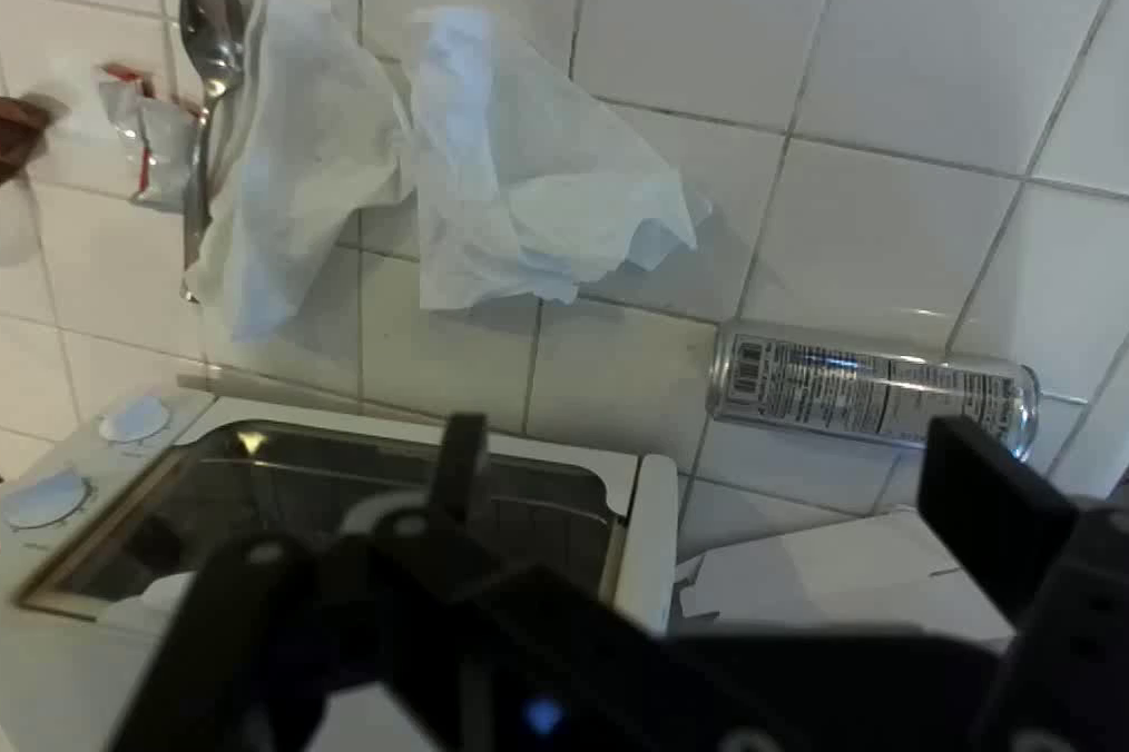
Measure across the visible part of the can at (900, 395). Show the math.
Physical size ≈ 16.5 cm
Edge pixels: (713, 366), (1035, 417)
Apparent size = √((1035 - 713)² + (417 - 366)²) = 326 px
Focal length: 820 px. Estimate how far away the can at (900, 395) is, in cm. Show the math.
Depth = focal length × physical size / apparent size = 820 × 16.5 / 326 = 41.5 cm
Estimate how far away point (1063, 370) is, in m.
0.451
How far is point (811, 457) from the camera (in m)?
0.511
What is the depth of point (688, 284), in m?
0.466
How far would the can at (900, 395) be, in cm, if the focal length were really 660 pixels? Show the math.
Depth = focal length × physical size / apparent size = 660 × 16.5 / 326 = 33.4 cm
